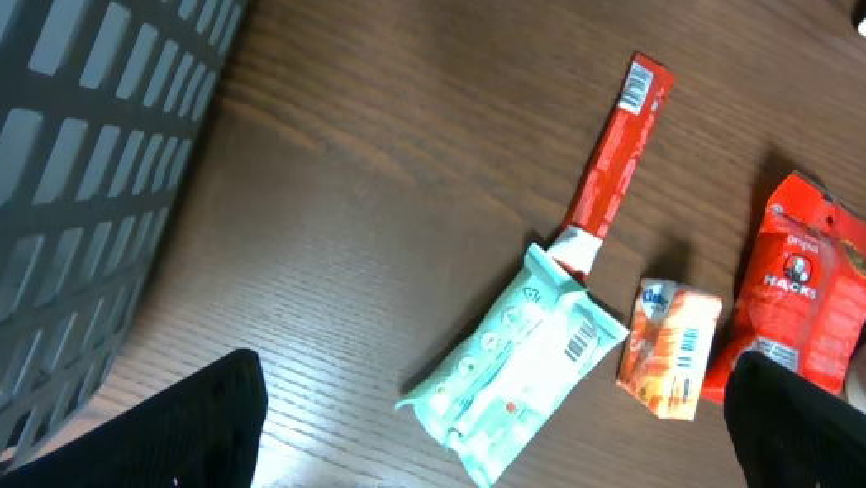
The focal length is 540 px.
If a sideways scanning beam hits the package located at 812,278 after the red stick pack located at 650,81, is it travelling toward the left or right?
right
Suppose a sheet of paper hides the photo's left half. Would most of the package located at 812,278 be hidden?
no
